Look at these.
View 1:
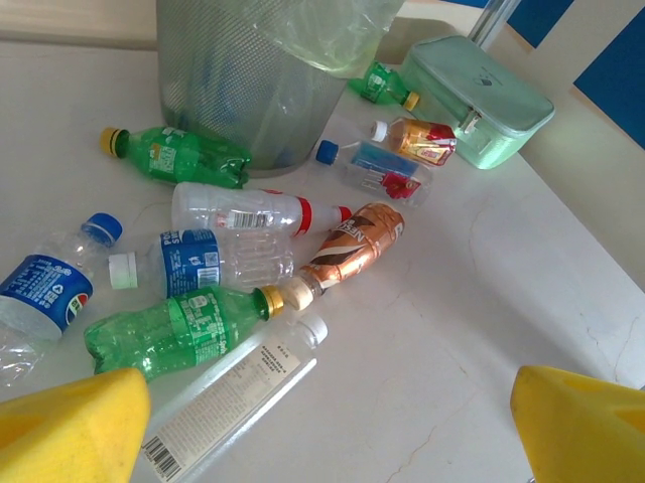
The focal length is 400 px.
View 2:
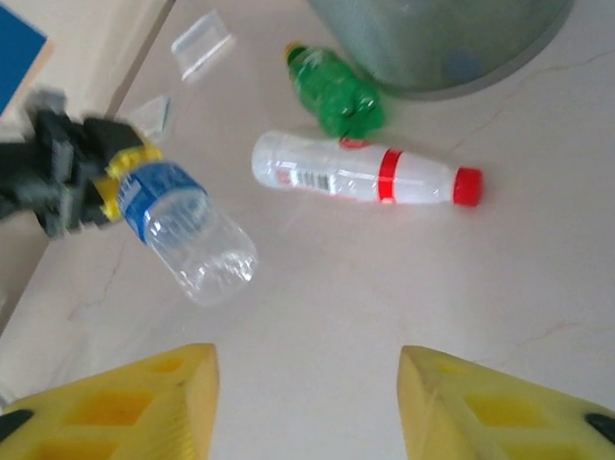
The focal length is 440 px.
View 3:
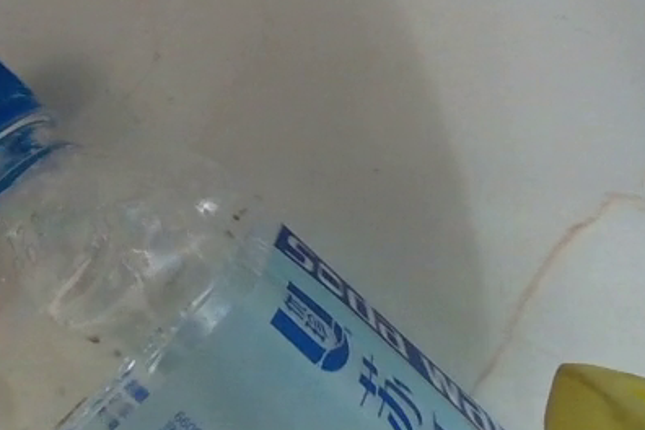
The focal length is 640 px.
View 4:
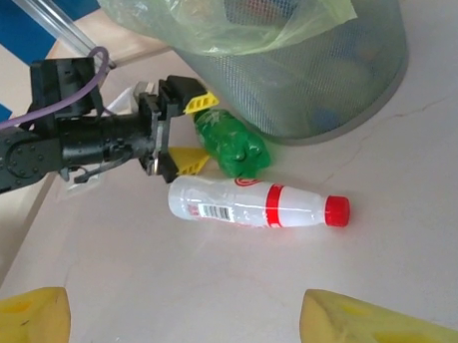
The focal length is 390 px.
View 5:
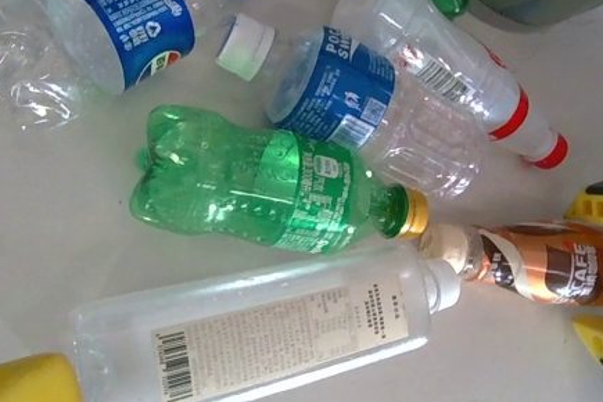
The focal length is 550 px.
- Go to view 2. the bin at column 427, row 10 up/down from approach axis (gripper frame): up 61 mm
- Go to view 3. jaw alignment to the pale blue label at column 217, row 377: left 8 mm, up 6 mm
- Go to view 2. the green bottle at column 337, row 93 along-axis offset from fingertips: 337 mm
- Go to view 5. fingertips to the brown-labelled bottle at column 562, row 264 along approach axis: 226 mm
